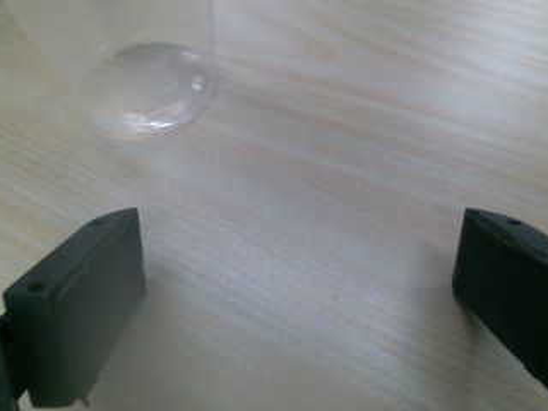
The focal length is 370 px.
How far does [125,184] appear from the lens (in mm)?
117

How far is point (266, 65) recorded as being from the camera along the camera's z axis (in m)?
0.14

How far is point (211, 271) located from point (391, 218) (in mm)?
56

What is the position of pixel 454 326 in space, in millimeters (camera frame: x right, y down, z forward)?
(48, 32, 99)

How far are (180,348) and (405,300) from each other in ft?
0.20

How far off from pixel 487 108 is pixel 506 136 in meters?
0.01

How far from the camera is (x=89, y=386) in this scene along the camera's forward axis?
6.6 cm

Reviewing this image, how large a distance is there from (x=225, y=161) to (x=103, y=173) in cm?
3.9

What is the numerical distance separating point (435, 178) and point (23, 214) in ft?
0.42

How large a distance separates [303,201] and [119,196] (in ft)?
0.19

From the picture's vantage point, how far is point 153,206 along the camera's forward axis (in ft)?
0.37

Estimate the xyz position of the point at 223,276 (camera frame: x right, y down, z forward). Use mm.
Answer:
(-14, 20, 104)

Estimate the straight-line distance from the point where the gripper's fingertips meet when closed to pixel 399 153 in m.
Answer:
0.04

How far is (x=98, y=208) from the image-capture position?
0.11m

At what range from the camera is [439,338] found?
0.10 metres

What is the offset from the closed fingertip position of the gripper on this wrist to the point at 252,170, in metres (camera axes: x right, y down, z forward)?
(-0.013, -0.018, 0.008)

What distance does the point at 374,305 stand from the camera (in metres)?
0.10

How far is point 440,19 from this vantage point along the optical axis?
0.16 m

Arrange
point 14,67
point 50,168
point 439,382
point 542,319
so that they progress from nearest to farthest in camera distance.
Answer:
1. point 542,319
2. point 439,382
3. point 50,168
4. point 14,67

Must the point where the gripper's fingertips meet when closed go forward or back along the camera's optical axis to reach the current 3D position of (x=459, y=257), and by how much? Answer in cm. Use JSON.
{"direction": "back", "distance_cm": 2.4}

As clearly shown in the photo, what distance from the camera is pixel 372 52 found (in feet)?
0.48

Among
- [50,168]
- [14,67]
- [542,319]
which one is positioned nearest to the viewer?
[542,319]

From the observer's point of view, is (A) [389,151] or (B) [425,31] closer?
(A) [389,151]

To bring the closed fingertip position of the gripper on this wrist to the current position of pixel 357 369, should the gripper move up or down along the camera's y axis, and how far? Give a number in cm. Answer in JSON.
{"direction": "down", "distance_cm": 3.5}

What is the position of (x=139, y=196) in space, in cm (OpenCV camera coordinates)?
(-4.2, -0.3, 11.5)

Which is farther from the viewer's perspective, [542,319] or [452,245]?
[452,245]
